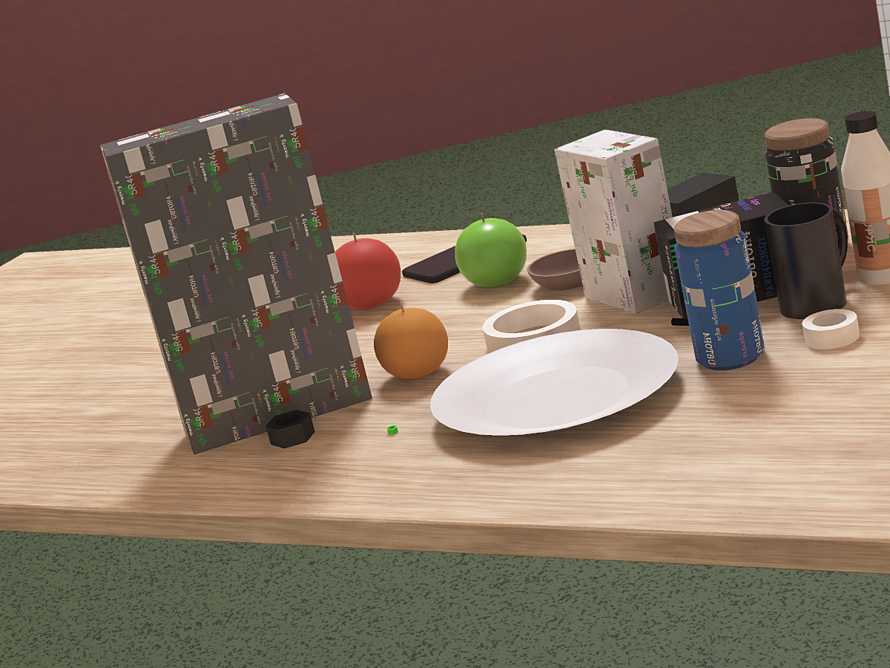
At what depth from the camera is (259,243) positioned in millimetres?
1783

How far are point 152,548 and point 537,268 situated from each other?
1303 millimetres

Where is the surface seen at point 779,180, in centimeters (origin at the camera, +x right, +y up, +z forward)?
(34.5, 15.8, 192.2)

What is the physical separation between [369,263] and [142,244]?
381 mm

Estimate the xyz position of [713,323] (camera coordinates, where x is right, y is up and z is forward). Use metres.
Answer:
(0.246, 0.009, 1.706)

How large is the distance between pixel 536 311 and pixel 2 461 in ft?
1.879

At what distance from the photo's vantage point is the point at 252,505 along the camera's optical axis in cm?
168.0

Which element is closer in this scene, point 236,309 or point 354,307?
point 236,309

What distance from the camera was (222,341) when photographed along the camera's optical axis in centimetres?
180.0

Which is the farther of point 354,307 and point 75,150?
point 75,150

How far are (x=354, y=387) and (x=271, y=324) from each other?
10.8cm

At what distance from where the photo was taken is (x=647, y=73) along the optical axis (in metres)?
5.174

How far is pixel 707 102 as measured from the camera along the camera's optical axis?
502.7 cm

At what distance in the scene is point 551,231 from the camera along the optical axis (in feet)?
7.343

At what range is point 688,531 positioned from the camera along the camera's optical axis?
4.756 ft

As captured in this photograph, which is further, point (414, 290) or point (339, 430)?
point (414, 290)

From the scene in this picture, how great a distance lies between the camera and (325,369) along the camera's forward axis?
183.6 centimetres
